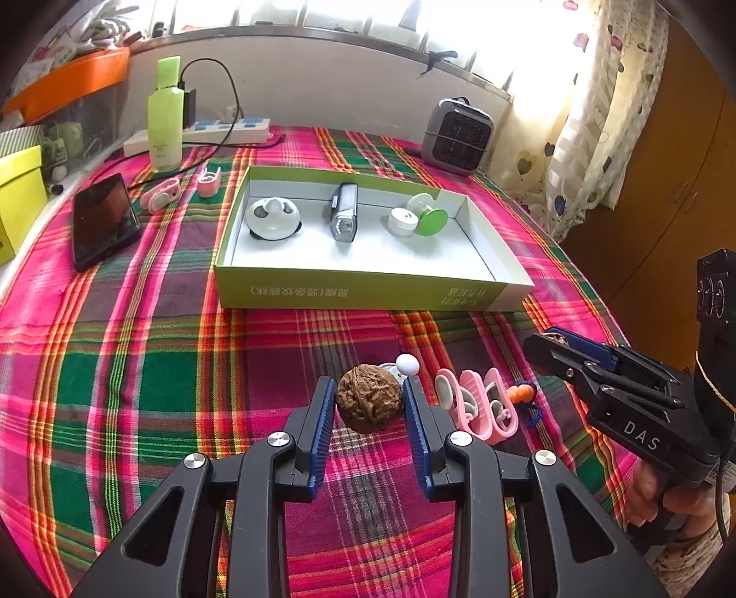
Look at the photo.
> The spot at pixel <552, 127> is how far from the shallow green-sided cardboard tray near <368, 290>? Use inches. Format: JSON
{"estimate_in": 29.8}
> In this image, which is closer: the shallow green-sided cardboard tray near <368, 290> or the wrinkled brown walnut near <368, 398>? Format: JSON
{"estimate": "wrinkled brown walnut"}
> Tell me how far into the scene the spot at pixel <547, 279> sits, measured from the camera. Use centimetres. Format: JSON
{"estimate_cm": 29.8}
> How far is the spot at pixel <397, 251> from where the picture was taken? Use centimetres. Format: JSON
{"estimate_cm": 24.6}
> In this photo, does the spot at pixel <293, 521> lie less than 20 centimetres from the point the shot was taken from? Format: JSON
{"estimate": true}
